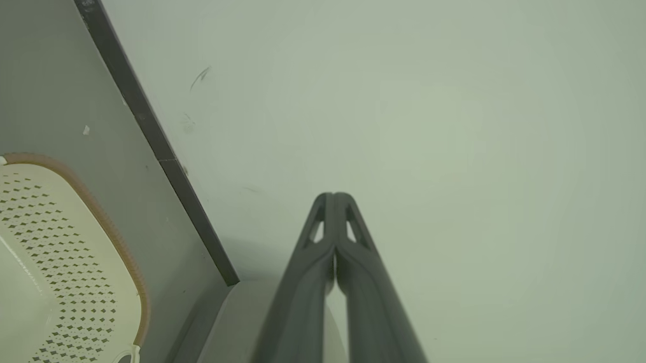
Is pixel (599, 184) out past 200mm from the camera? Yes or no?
Yes.
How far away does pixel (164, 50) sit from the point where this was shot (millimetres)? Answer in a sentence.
From the viewpoint of this photo, pixel (164, 50) is 537mm away.
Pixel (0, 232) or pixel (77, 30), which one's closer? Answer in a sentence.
Looking at pixel (77, 30) and pixel (0, 232), what sits nearer the lens is pixel (0, 232).
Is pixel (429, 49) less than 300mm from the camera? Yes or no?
No.
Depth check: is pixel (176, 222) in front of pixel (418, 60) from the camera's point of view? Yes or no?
No.
